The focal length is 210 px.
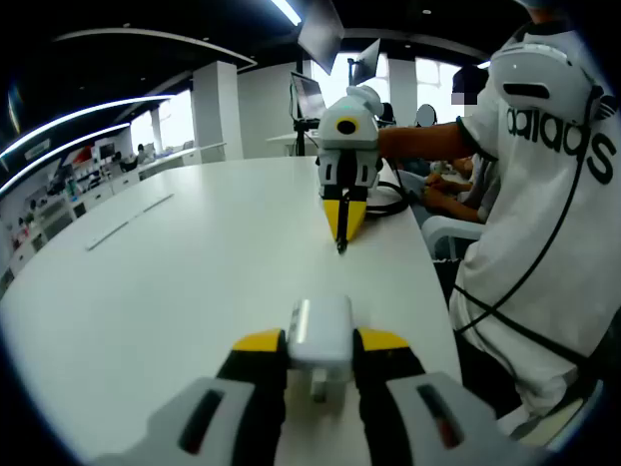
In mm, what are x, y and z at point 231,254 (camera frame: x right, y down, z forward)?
(-91, 25, 229)

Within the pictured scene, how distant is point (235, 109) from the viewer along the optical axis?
152.97 inches

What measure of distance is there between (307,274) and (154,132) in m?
7.295

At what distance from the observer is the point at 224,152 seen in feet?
12.638

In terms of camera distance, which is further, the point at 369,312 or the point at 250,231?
the point at 250,231

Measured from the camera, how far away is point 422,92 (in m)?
3.386

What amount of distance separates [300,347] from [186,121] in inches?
242.40

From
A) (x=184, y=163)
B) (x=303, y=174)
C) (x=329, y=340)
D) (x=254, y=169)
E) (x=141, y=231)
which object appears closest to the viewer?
(x=329, y=340)

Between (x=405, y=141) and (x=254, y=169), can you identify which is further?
(x=254, y=169)

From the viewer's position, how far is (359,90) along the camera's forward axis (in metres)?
0.221

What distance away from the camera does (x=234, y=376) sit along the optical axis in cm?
6.3

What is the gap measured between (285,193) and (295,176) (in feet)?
0.464

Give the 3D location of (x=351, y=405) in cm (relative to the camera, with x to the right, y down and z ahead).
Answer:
(2.2, 9.7, 8.7)

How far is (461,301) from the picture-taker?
279 millimetres

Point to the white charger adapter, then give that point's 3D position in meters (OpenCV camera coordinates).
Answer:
(319, 331), at (0.004, 0.050, 0.097)

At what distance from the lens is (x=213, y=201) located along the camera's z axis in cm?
40.5

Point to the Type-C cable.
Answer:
[387,199]

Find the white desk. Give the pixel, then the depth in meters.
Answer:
(173, 283), 0.183 meters

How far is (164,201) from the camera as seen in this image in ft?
1.495

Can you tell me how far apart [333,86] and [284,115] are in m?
1.407
